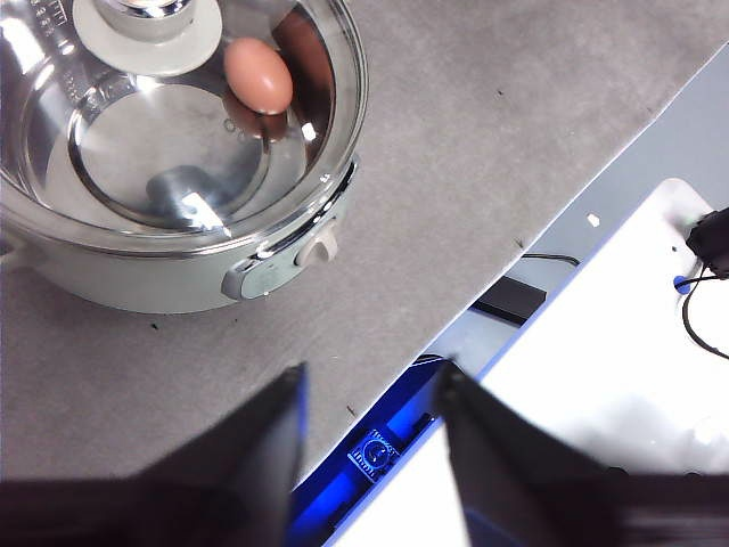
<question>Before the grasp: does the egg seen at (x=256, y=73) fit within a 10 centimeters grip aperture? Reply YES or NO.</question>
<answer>YES</answer>
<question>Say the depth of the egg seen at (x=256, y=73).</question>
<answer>about 36.1 centimeters</answer>
